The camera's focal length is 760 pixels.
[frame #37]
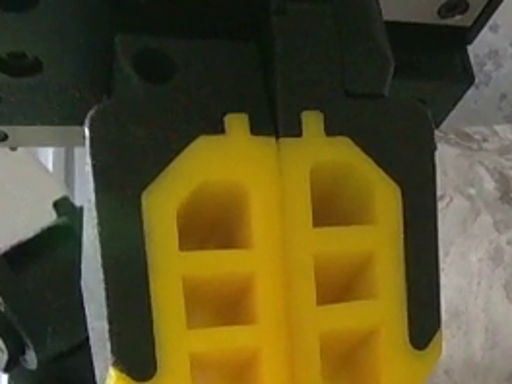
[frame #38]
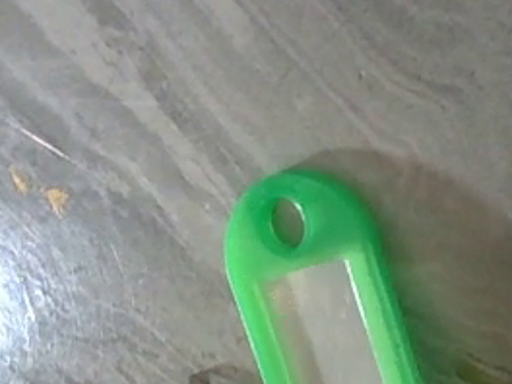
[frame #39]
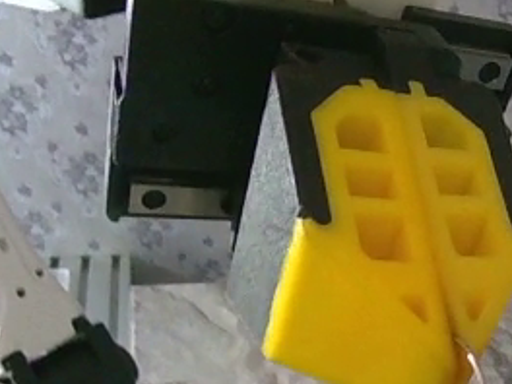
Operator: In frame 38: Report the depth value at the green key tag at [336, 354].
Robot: Roughly 9.0 cm
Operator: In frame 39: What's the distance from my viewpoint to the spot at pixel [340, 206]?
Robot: Roughly 13.6 cm
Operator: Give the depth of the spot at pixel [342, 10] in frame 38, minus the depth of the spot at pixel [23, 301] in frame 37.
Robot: -33.2 cm
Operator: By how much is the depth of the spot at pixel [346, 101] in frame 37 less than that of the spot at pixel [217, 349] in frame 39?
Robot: 58.5 cm
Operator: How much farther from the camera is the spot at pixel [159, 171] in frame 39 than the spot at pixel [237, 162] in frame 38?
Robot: 9.3 cm
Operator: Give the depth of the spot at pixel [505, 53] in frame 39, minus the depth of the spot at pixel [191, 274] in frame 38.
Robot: 8.6 cm
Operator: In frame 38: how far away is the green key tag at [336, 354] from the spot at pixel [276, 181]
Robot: Roughly 2.2 cm
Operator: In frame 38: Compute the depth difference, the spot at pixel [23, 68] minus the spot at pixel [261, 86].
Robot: Roughly 2.2 cm
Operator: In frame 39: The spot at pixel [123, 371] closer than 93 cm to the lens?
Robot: Yep
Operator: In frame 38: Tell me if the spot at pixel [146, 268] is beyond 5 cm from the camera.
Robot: Yep
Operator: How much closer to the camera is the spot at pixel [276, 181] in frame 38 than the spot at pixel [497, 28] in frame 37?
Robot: 66.9 cm
